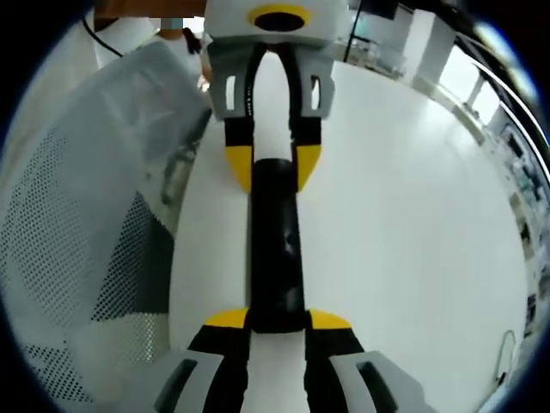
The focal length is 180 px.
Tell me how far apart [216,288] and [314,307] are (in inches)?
3.01

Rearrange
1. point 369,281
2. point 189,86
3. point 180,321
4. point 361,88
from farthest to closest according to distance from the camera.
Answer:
1. point 361,88
2. point 189,86
3. point 369,281
4. point 180,321

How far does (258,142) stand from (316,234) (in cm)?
12.6

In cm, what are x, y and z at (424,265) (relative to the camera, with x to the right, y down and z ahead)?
(16.0, 4.9, 14.5)

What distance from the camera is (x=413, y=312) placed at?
4.85 inches

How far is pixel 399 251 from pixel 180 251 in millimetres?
205

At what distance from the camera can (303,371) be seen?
103mm

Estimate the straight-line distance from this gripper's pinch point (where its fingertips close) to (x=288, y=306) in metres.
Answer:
0.012

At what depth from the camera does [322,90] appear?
0.109 metres

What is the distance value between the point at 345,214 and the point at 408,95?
2.129 feet

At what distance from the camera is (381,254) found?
14.9 cm

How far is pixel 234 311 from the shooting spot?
0.100 metres

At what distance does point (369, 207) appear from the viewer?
0.558ft

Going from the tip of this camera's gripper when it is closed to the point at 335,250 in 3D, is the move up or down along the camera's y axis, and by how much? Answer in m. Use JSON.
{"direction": "up", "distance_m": 0.029}

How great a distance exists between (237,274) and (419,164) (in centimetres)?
30.2

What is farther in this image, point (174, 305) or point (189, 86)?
point (189, 86)

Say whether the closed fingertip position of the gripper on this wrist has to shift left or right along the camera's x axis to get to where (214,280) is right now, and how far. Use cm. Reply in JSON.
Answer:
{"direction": "left", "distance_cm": 6.0}

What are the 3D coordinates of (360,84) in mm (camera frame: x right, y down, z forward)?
(223, -357, 344)

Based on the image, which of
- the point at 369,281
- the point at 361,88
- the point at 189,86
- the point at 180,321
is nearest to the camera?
the point at 180,321

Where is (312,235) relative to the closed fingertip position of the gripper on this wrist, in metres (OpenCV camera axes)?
(0.020, -0.042, 0.026)

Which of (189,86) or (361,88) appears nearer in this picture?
(189,86)

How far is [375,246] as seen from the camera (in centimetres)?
15.2

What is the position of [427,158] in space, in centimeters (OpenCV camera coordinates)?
(27.0, -10.9, 22.8)

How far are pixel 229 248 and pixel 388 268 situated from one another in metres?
0.145

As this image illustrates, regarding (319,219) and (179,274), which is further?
(319,219)

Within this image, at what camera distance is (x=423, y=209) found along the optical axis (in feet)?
0.578

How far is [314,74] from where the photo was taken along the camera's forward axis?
3.95 inches
